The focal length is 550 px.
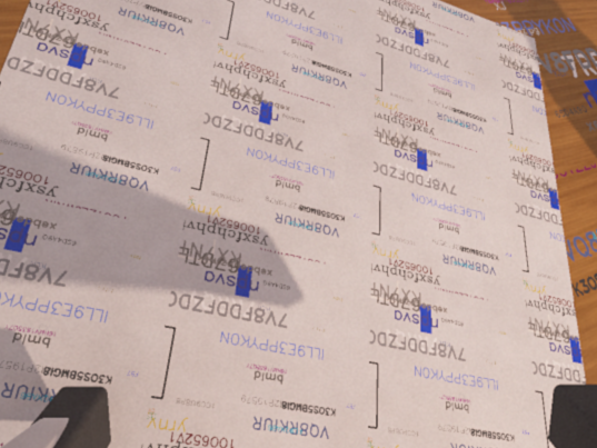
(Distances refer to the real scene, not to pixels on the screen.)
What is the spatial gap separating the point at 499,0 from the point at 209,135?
0.582 feet

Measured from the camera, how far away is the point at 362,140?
204 mm

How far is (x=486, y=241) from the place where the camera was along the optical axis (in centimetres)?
20.7

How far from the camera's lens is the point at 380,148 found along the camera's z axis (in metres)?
0.206

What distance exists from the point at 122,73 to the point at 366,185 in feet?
0.295

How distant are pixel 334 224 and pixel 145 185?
62 millimetres

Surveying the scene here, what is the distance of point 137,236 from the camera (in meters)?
0.158

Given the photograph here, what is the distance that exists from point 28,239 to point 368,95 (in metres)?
0.132

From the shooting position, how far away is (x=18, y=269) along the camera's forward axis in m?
0.143

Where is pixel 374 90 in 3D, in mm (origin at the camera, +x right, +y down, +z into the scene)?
(30, -52, 217)

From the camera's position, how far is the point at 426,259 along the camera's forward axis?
19.3 cm

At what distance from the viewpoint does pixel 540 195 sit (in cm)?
22.8

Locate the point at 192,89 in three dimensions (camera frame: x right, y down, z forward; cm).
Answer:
(-3.6, -4.5, 18.6)

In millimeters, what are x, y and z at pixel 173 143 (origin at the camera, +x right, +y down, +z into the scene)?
(-39, -25, 175)

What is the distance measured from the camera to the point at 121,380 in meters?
0.141

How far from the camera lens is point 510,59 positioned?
25.7 cm
